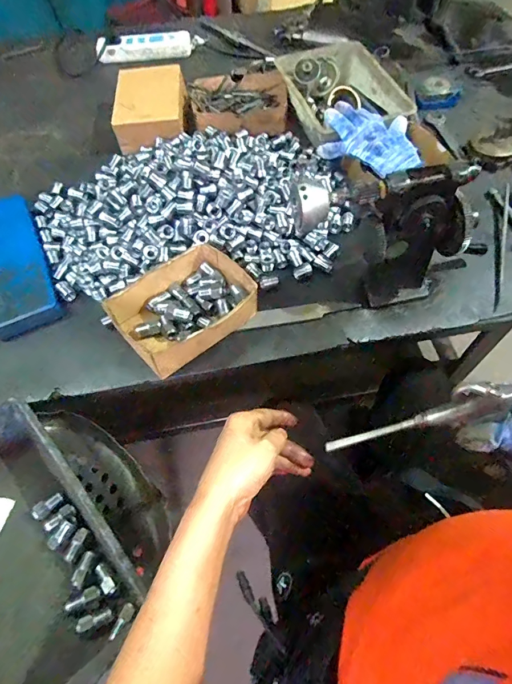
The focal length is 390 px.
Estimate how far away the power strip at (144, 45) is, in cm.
87.6
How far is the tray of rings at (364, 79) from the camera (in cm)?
71.0
